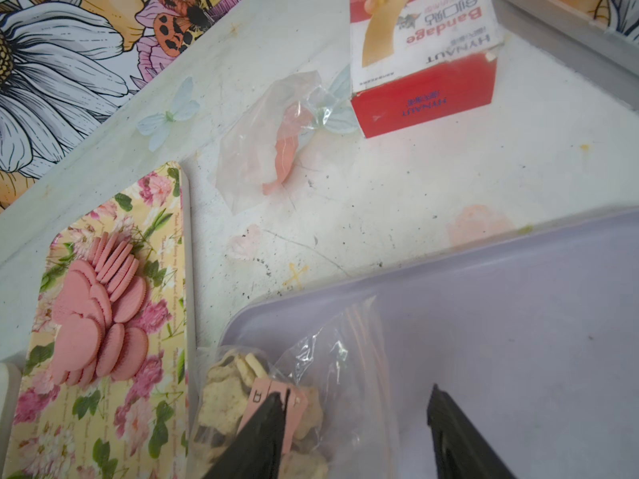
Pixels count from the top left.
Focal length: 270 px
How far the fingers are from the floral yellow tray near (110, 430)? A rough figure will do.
267 mm

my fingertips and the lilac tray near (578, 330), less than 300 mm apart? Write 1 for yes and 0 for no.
1

